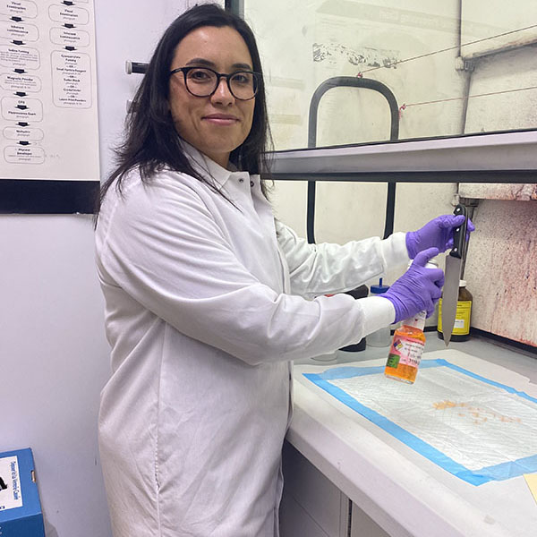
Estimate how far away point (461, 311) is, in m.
1.511
